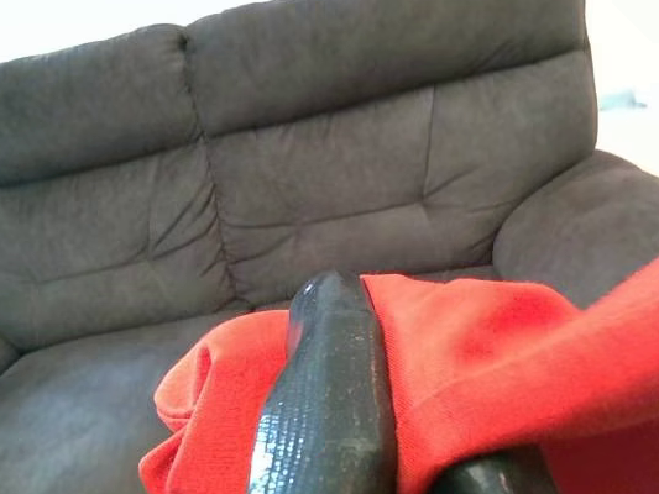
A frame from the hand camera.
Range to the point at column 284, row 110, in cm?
90.5
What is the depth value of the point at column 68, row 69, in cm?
91.0
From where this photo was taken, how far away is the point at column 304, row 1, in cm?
85.4
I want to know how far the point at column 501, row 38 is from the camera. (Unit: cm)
84.8
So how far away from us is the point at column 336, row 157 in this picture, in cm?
90.1
